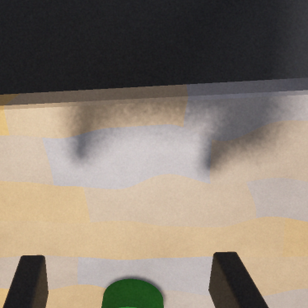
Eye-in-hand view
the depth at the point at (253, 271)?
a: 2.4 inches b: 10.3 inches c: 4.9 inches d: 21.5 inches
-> b
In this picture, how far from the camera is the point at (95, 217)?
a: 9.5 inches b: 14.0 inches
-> a
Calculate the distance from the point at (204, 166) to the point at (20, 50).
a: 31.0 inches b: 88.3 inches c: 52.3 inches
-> a
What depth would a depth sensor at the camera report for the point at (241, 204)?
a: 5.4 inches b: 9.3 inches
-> b
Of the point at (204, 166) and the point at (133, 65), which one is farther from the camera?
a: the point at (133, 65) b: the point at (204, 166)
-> a
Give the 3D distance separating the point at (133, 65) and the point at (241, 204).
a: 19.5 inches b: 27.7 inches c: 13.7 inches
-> b
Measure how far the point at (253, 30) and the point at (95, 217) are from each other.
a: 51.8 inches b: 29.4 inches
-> b
